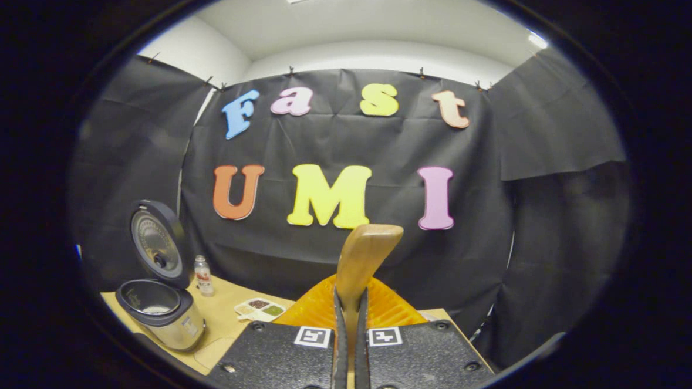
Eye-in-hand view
Question: How far is it from the spot at column 300, row 137 over to the spot at column 213, row 302? (Unit: mm)
Answer: roughly 906 millimeters

Question: Compute the depth of the spot at column 224, row 200 in camera coordinates. (Unit: mm)
Answer: roughly 798 millimeters

Question: What's the z-distance of the spot at column 213, row 302 from the camera? (Unit: mm)
Answer: roughly 462 millimeters

Question: How far off is the spot at column 367, row 252 from whoever took this picture? (Unit: mm)
Answer: roughly 93 millimeters

Question: Give an estimate of the distance between the spot at column 398, row 258 and the spot at column 367, row 252. (Unit: mm)
Answer: roughly 715 millimeters

Question: Estimate how far from the lens the spot at column 398, row 258 is. (Unit: mm)
Answer: roughly 723 millimeters

Question: The spot at column 223, row 241 is less than 390 millimeters from camera, true?
Answer: no

Question: What depth would a depth sensor at the camera report for the spot at column 389, row 145? (Unit: mm)
Answer: roughly 823 millimeters

